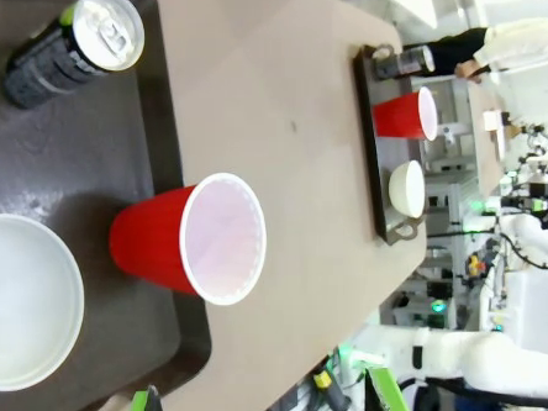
Which one is deeper in the image, the can at <94, 40> or the white bowl at <4, 299>? -> white bowl
gripper aperture needed for the red cup at <407, 116> in mm? Leave out the unit. -> 80
So how far away from us is the red cup at <407, 116> in this picture in mm? Leave out the unit. -> 786
